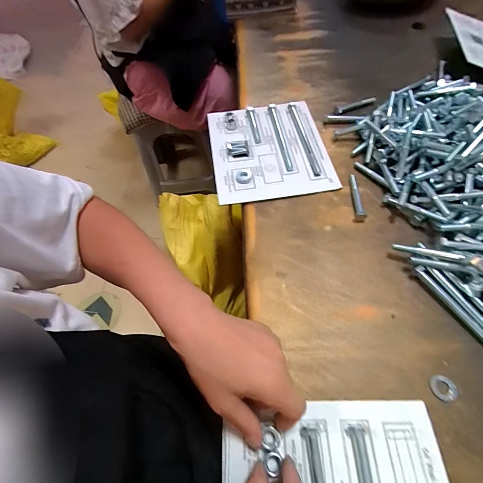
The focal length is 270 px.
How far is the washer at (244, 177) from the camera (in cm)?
43.9
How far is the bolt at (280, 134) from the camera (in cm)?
48.1
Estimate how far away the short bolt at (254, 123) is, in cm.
50.4
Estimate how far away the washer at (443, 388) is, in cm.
28.2
